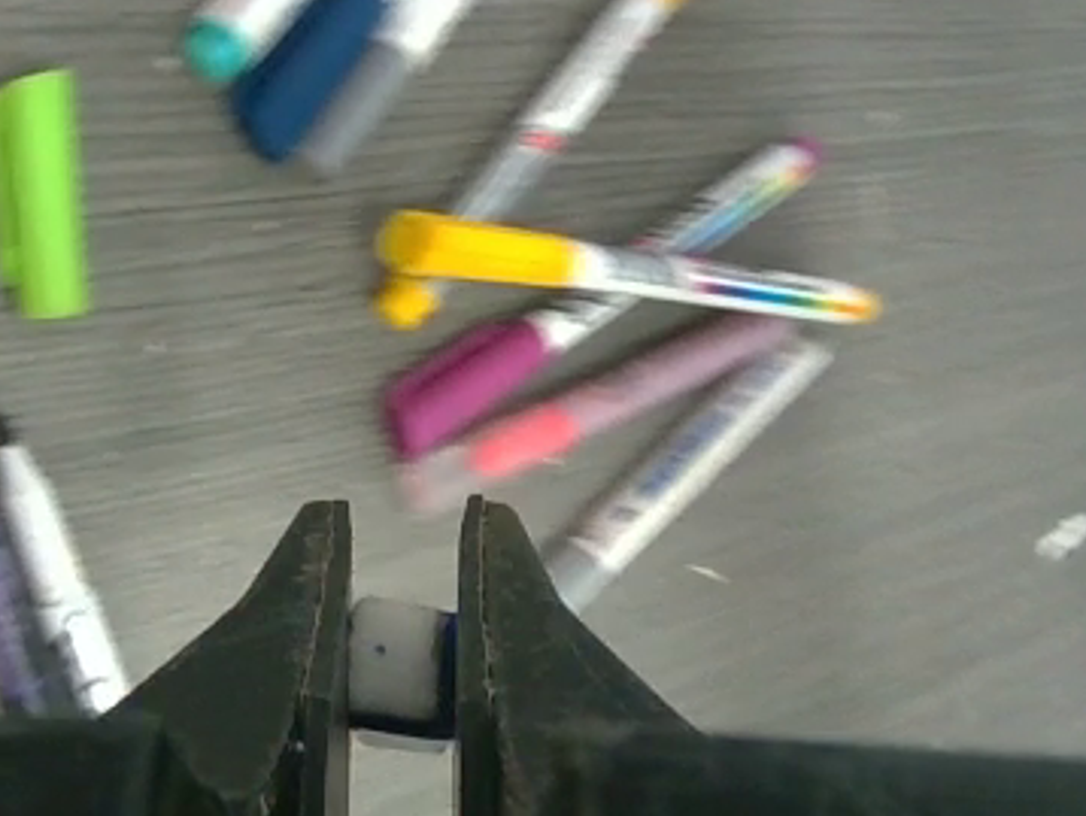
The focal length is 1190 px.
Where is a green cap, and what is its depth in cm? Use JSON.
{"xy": [28, 119], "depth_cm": 19.8}
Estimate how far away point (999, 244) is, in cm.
36.6
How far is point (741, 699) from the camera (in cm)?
31.5
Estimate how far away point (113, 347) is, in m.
0.219
